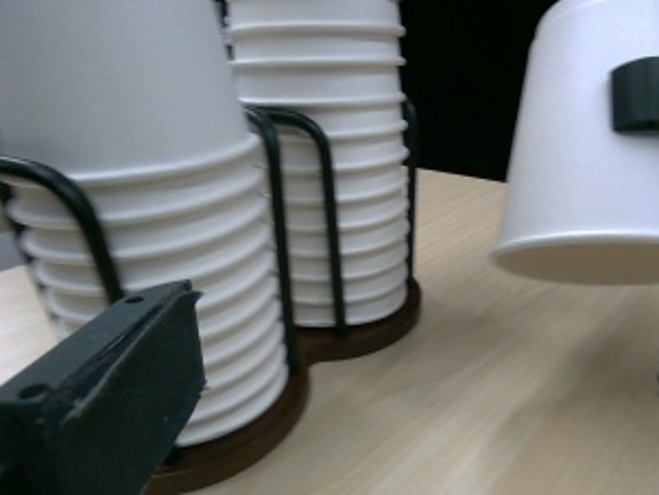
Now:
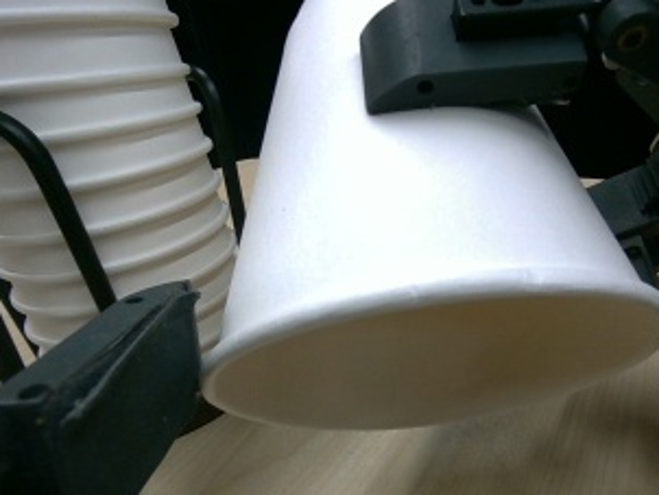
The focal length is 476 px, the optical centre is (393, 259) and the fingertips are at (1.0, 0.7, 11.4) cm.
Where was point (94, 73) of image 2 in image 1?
[357, 98]
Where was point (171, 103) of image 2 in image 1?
[392, 121]
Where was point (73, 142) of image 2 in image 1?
[340, 141]
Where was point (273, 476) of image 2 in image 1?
[430, 390]
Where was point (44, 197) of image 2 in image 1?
[322, 175]
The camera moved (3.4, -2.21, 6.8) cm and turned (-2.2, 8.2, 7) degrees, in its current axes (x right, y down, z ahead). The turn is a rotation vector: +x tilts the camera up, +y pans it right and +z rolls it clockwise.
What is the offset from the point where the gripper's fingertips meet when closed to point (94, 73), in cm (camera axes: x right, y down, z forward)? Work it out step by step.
In image 1: (357, 98)
Lens distortion: small
Corrected for the turn = (357, 98) rotated by (2.2, -8.2, -7) degrees = (265, 83)
Disparity in x = 265 − 94 = 171 px
Pixels from centre = 265 − 393 = -128 px
Depth = (focal length × move right − pixels from centre × move ahead) / disparity = (476 × 3.4 − (-128) × 6.8) / 171 = (1618.4 − (-870.4)) / 171 = 2488.8 / 171 = 14.6 cm
Right of the camera ≈ -9.3 cm
Down from the camera ≈ -5.8 cm
From the fingertips = (right, down, depth) − fingertips = (-9.3, -5.8, 14.6) − (1.0, 0.7, 11.4) = (-10.3, -6.5, 3.2) cm
Would the fingertips close on that exact spot? no
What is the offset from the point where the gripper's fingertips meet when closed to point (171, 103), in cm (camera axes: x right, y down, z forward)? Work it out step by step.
In image 1: (392, 121)
Lens distortion: small
Corrected for the turn = (392, 121) rotated by (2.2, -8.2, -7) degrees = (305, 104)
Disparity in x = 305 − 171 = 134 px
Pixels from centre = 305 − 393 = -88 px
Depth = (focal length × move right − pixels from centre × move ahead) / disparity = (476 × 3.4 − (-88) × 6.8) / 134 = (1618.4 − (-598.4)) / 134 = 2216.8 / 134 = 16.5 cm
Right of the camera = (x − centre x) × depth / focal length = (171 − 393) × 16.5 / 476 = -7.7 cm
Down from the camera = (y − centre y) × depth / focal length = (103 − 259) × 16.5 / 476 = -5.4 cm
From the fingertips = (right, down, depth) − fingertips = (-7.7, -5.4, 16.5) − (1.0, 0.7, 11.4) = (-8.7, -6.1, 5.1) cm
Would the fingertips close on that exact spot? no
